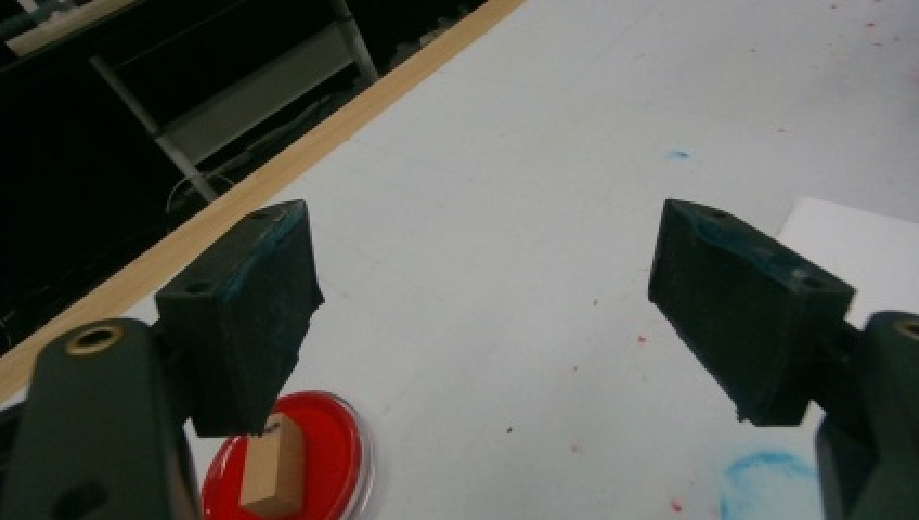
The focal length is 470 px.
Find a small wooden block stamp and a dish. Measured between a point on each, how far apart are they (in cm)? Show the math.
Small wooden block stamp: at (274, 473), depth: about 18.4 cm
Dish: at (326, 427), depth: about 21.8 cm
Gap across the image: about 1.2 cm
Depth gap = 21.8 - 18.4 = 3.4 cm
Straight-line distance = sqrt(gap across the image^2 + depth gap^2) = sqrt(1.2^2 + 3.4^2) = 3.6 cm
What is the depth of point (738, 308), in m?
0.08
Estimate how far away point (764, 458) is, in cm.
17.4
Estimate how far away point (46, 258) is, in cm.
132.6
